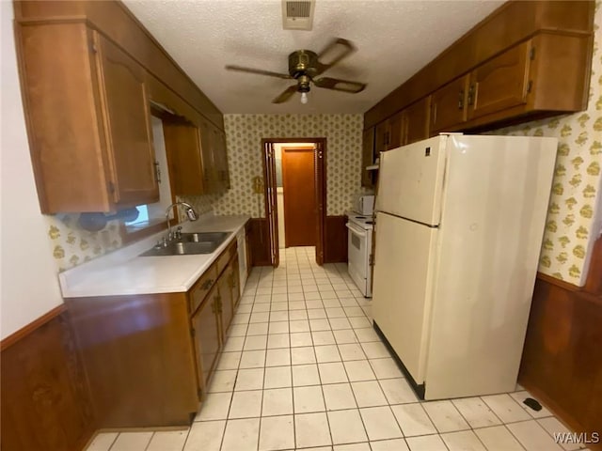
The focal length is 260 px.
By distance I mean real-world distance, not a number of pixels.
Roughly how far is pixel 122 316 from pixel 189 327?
1.12 feet

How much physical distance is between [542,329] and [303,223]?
405 centimetres

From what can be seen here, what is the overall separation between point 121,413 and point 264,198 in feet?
9.65

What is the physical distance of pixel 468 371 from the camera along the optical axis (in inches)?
65.1

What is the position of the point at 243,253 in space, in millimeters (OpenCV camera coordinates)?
(-736, 353, 3324)

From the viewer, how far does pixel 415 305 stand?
166cm

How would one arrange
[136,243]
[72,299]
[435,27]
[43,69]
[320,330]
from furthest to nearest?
[320,330] → [136,243] → [435,27] → [72,299] → [43,69]

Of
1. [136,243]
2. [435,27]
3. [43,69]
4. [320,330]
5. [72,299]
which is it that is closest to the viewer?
[43,69]

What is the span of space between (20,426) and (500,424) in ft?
7.81

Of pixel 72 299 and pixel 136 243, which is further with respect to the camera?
pixel 136 243

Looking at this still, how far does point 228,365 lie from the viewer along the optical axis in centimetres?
204

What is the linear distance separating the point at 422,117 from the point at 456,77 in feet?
1.52

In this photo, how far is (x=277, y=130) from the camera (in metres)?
3.81

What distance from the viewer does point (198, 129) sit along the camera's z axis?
2.56 metres

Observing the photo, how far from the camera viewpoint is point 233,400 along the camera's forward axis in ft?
5.63

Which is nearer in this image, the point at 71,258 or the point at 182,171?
the point at 71,258

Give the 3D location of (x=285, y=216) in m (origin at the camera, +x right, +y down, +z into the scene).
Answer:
(-0.31, -0.18, 5.28)

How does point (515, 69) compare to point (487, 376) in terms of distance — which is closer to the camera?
point (515, 69)

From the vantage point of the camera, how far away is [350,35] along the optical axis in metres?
1.66

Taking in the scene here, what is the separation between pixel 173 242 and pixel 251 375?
132cm

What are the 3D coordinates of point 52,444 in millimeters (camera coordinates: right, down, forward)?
(-1168, 1031, 1227)

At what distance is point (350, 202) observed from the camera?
4.11 metres

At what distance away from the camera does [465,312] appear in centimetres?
157
